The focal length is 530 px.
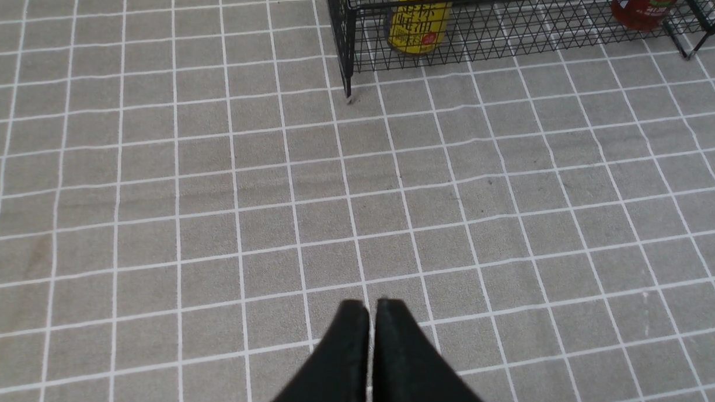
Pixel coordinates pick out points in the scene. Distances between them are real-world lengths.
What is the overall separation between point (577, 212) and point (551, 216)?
0.025 m

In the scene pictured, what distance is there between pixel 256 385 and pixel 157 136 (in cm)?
24.0

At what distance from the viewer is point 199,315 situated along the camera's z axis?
1.337ft

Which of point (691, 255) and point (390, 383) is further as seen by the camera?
point (691, 255)

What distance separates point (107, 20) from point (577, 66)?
47.8cm

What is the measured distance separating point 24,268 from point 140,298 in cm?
9.7

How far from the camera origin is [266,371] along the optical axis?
15.38 inches

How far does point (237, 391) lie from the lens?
383mm

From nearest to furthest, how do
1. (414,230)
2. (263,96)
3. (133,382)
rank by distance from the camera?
(133,382) < (414,230) < (263,96)

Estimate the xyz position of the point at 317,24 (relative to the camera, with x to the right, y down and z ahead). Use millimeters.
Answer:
(-41, -183, 550)

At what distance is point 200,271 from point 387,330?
1.155 feet

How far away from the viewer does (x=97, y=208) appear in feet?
1.457

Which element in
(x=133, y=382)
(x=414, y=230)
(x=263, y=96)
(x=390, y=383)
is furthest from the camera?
(x=263, y=96)

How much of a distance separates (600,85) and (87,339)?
51.4 centimetres

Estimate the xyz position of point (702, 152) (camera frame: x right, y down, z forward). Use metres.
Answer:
(0.327, -0.046, 0.499)

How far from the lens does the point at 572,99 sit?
0.519m

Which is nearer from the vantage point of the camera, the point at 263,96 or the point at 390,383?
the point at 390,383

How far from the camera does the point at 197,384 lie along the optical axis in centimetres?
38.5

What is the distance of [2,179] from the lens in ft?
1.488

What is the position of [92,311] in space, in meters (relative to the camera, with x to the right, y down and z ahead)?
(-0.202, 0.084, 0.406)

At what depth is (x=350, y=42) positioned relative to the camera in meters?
0.431

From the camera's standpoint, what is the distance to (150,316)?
40.6cm

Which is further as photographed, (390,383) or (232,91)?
(232,91)
